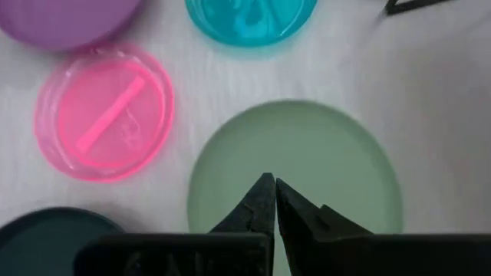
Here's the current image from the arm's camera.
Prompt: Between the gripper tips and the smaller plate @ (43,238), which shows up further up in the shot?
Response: the gripper tips

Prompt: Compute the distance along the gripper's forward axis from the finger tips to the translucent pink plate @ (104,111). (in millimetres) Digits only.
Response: 178

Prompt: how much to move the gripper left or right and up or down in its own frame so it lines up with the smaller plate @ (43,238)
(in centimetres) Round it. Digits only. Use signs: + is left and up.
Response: (+21, -12)

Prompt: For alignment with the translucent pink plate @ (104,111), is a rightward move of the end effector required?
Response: no

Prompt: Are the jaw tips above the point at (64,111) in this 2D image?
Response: no

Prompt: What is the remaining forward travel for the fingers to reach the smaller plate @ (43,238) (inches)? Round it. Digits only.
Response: 4

